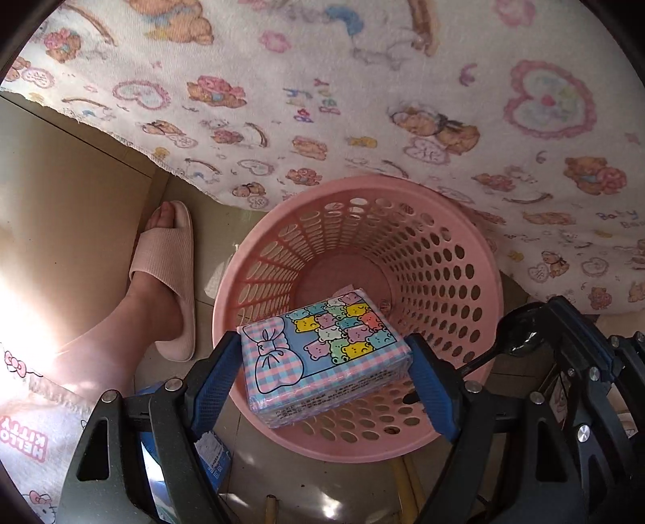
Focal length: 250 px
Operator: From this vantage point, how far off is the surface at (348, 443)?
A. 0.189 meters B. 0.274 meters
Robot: A
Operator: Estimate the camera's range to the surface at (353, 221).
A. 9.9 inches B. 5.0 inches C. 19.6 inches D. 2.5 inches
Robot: A
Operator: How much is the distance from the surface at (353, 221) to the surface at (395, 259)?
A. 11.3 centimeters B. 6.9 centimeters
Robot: A
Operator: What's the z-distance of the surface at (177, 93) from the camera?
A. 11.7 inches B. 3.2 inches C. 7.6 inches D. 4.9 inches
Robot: B
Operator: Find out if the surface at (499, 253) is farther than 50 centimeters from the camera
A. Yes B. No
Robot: B
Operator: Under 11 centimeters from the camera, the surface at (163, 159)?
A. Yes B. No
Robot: B
